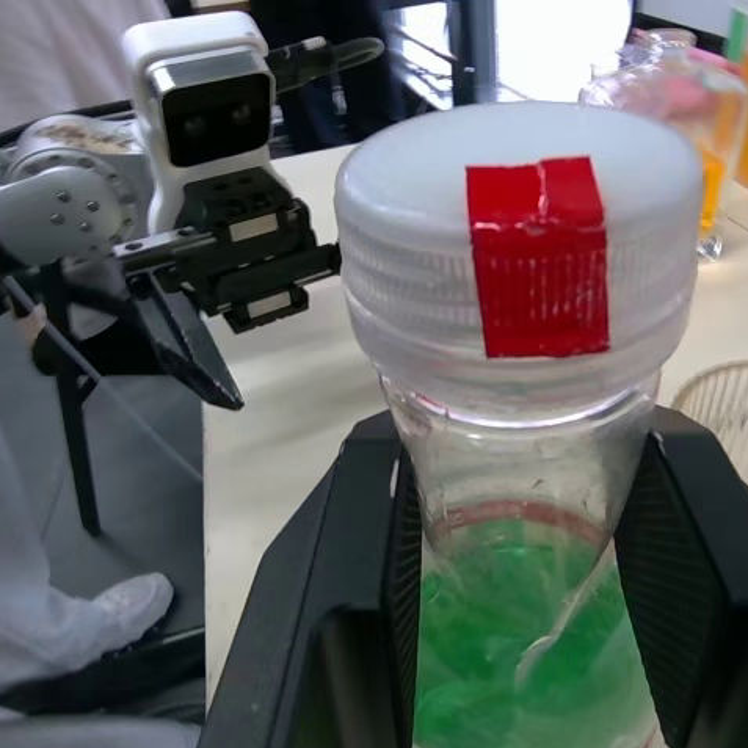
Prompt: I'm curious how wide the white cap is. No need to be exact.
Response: 36 mm.

